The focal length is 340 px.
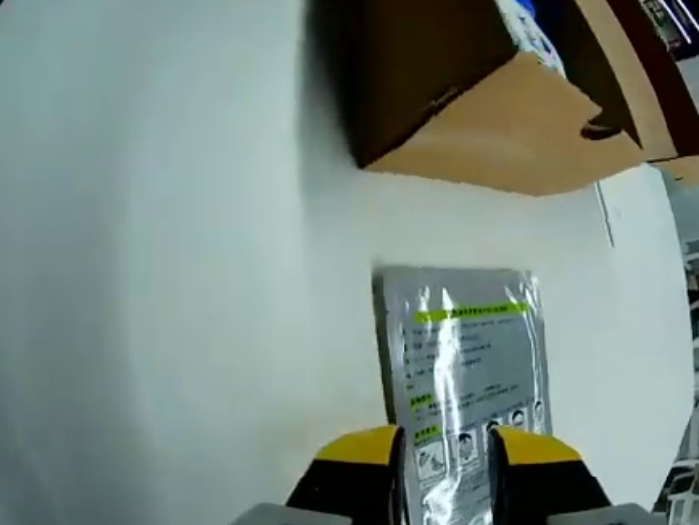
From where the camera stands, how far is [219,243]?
0.123 m

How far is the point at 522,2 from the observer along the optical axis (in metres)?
0.184

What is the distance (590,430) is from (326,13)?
36.7 cm

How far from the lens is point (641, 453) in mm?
260

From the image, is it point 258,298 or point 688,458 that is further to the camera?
point 688,458

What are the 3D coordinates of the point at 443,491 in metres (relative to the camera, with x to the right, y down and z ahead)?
(0.041, 0.117, 0.139)

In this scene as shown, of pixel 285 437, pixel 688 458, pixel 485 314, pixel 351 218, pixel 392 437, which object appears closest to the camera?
pixel 392 437

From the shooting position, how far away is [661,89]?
208 mm

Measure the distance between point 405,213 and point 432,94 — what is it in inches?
2.53

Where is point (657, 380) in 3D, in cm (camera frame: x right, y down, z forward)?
(42.9, 17.2, 31.4)

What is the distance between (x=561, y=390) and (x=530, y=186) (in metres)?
0.148

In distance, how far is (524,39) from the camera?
14.5cm

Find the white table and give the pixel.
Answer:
(136,287)

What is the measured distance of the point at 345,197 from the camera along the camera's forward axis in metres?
0.151

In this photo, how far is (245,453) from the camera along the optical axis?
0.110 metres

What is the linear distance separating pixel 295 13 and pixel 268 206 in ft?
0.395

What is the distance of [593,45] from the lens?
164 millimetres

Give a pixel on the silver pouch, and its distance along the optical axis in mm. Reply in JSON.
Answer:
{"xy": [461, 376], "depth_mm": 157}

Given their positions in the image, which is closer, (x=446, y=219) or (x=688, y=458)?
(x=446, y=219)
